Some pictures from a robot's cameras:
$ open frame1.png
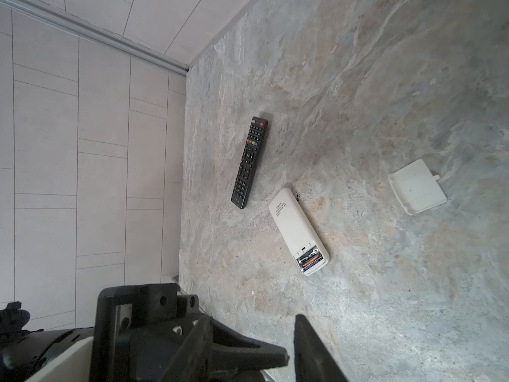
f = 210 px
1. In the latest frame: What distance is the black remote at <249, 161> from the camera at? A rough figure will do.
The range from the camera to the black remote at <249, 161> is 438 millimeters.
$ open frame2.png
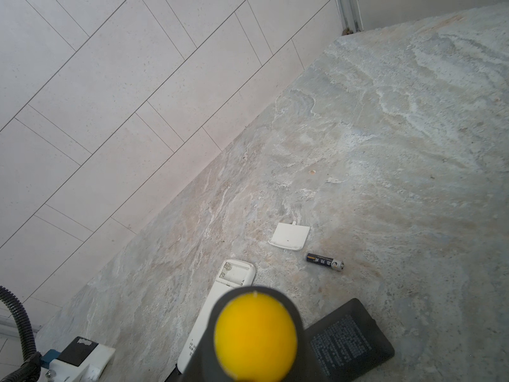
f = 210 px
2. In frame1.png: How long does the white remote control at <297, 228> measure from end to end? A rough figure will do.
The estimate for the length of the white remote control at <297, 228> is 133 millimeters.
